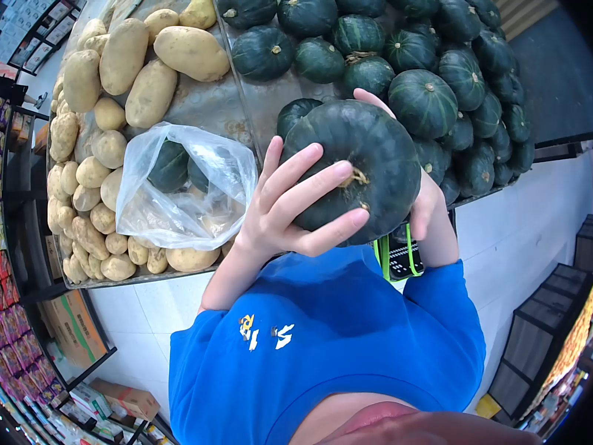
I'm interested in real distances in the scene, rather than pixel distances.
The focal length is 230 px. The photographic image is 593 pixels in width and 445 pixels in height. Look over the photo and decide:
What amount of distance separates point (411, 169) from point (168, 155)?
12.78 inches

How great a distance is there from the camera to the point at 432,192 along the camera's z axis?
184mm

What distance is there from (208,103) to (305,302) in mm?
361

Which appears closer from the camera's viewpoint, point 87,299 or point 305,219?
point 305,219

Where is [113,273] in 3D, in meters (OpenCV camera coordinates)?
(-0.461, 0.138, 0.431)

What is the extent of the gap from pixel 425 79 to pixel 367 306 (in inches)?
12.31

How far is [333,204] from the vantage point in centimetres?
15.1

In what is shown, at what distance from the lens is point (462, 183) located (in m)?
0.388

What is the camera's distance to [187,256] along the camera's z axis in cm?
39.6

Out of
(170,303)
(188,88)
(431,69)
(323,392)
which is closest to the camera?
(323,392)

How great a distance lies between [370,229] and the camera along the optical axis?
14.1cm

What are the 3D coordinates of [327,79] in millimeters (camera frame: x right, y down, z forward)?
(50, -216, 294)

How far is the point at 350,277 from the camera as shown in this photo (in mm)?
289

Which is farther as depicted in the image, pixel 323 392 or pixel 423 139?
pixel 423 139

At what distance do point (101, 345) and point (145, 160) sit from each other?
2.549 meters

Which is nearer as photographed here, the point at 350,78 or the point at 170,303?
the point at 350,78

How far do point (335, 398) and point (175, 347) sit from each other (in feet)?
0.823

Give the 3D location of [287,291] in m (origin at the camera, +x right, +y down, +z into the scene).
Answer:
(-0.010, 0.089, 0.282)

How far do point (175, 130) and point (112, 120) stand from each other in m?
0.221

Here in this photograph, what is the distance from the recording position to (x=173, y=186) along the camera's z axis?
0.332 metres

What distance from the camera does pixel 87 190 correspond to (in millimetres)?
340

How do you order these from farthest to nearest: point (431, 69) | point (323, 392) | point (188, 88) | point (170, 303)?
1. point (170, 303)
2. point (188, 88)
3. point (431, 69)
4. point (323, 392)

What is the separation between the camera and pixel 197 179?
1.072 ft
